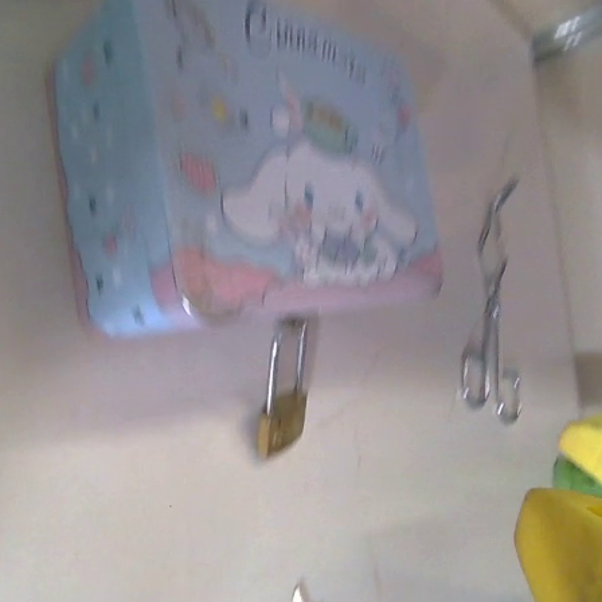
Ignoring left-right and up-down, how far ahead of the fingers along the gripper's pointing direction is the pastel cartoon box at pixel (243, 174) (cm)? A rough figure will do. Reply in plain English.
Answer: The pastel cartoon box at pixel (243, 174) lies ahead of the gripper tips, along the gripper axis, by 13cm.
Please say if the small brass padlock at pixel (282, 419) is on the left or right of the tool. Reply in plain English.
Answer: In the photo, the small brass padlock at pixel (282, 419) is found to the right of the gripper.
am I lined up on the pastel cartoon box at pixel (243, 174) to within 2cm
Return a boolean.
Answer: false
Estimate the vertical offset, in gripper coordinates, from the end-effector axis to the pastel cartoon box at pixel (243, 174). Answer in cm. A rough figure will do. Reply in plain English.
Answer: The gripper's vertical error to the pastel cartoon box at pixel (243, 174), expressed in its own frame, is 4cm up.
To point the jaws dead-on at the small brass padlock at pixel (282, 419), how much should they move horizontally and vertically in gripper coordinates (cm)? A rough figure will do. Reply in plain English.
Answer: To center the small brass padlock at pixel (282, 419) on the tool axis, the gripper moves 2cm to the right and 9cm down.
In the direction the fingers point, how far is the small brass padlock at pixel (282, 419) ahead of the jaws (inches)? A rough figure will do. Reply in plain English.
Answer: The small brass padlock at pixel (282, 419) lies ahead of the gripper tips, along the gripper axis, by 6in.
